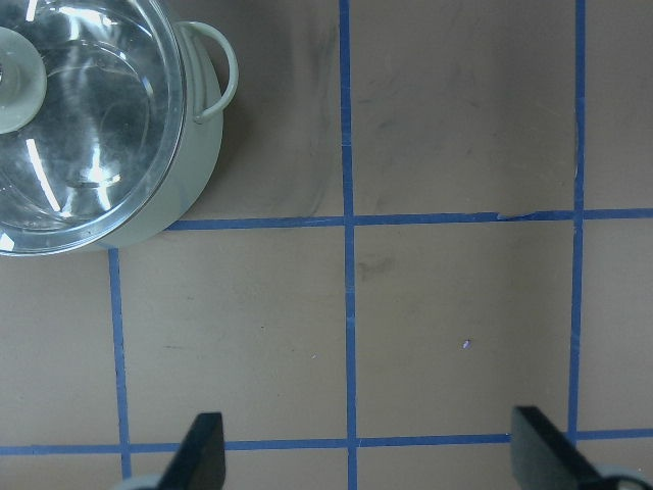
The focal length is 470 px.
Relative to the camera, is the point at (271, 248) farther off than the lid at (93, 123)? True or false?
true
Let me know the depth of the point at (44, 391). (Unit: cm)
49.8 cm
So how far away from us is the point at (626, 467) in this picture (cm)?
50.9 cm
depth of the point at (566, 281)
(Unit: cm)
48.9 cm
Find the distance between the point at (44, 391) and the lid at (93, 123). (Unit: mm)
295 mm
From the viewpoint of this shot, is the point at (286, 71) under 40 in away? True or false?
true
